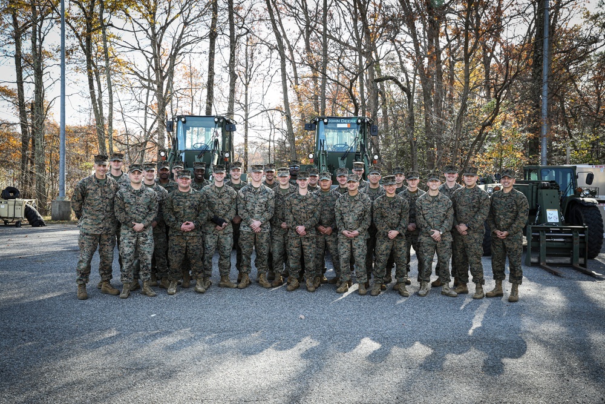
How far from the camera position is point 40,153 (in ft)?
64.4

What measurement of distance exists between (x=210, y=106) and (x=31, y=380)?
16549mm

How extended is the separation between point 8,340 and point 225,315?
2212 mm

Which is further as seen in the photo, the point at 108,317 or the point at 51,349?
the point at 108,317

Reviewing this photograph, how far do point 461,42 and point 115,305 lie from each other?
42.6ft

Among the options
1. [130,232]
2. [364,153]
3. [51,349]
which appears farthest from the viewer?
[364,153]

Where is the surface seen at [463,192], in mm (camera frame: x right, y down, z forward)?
(2396, -144, 6113)

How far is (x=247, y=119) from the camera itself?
77.7ft

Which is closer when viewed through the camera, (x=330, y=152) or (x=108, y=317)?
(x=108, y=317)

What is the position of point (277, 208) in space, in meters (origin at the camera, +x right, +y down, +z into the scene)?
(-0.39, 0.10, 6.55)

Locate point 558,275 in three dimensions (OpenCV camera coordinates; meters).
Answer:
(4.44, 1.28, 7.15)

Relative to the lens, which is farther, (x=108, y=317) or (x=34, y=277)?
(x=34, y=277)

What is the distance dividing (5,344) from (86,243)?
1.86m

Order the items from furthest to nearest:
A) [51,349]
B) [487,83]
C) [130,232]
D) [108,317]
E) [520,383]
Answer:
[487,83] → [130,232] → [108,317] → [51,349] → [520,383]

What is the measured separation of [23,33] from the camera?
66.8 feet

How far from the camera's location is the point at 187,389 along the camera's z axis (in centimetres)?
321

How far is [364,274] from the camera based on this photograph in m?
6.07

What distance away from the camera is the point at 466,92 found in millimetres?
12234

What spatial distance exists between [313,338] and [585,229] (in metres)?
6.43

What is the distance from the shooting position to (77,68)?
18719 millimetres

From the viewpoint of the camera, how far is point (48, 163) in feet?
83.8

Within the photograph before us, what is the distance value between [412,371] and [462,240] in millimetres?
3016

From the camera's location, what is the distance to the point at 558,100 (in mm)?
18609
